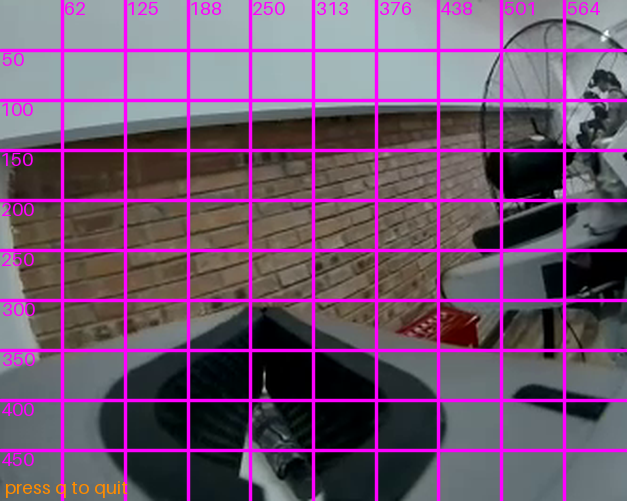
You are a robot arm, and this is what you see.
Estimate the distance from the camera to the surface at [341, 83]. 93.2 cm.
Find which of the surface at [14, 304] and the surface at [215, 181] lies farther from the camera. The surface at [215, 181].
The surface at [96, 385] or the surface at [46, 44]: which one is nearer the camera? The surface at [96, 385].
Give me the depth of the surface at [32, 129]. 41.1 cm.
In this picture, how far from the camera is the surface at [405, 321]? 126.4 cm.
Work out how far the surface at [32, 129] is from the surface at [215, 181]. 52.9 cm.
